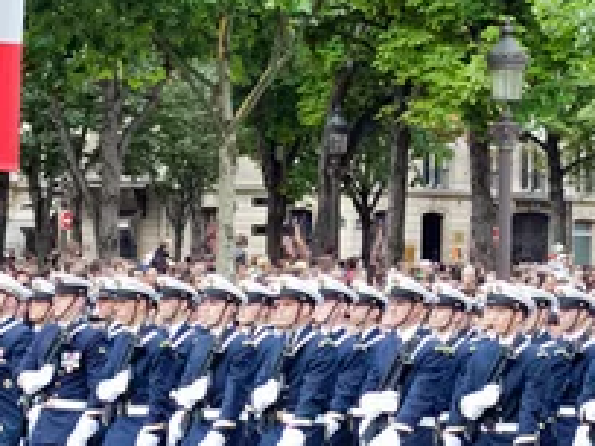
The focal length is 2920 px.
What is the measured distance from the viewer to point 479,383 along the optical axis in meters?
16.9

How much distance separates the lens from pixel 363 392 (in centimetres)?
1721

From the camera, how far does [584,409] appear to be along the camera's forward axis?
57.9 feet

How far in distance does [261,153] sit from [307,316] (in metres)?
47.8

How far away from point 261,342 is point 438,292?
111 centimetres

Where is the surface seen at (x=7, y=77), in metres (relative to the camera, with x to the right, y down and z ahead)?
(-2.68, -1.35, 26.84)

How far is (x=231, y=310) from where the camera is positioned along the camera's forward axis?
1818cm

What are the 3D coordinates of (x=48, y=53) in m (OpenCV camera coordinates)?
(-3.43, -2.33, 39.98)

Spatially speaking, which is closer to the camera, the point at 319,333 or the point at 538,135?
the point at 319,333

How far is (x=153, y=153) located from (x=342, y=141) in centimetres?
1692

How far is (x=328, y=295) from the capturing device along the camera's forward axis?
57.8ft

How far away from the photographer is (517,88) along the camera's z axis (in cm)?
3426

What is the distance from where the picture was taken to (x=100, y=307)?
61.0 feet

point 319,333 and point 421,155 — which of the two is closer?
point 319,333

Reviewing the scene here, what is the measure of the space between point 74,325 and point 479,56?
3336 cm

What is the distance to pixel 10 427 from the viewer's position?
1566 cm

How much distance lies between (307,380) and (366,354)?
0.38 meters

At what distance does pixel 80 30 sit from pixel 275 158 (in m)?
28.0

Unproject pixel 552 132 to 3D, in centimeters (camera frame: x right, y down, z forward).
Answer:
(573, -203, 6592)

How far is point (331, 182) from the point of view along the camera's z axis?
2252 inches
